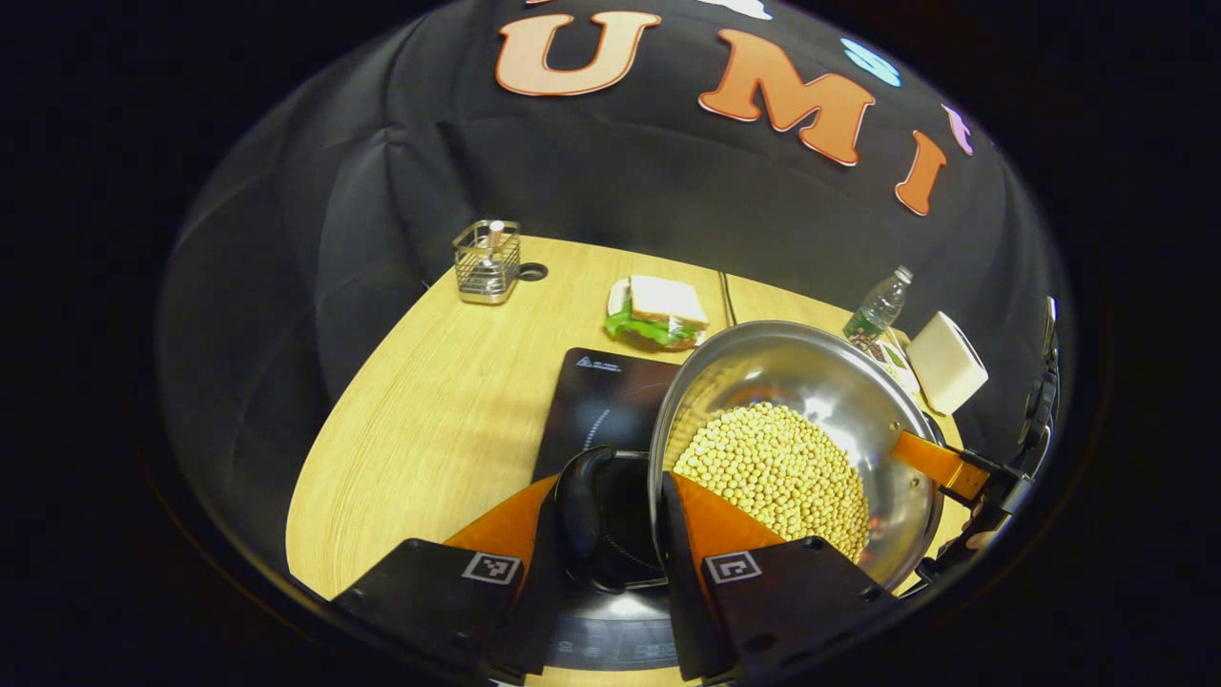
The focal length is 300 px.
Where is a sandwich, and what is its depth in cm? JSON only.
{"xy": [654, 308], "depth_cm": 40.3}
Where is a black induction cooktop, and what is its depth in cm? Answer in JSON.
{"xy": [621, 397], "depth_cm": 27.6}
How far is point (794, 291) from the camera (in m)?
0.657
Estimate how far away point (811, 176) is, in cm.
43.9
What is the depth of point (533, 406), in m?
0.309
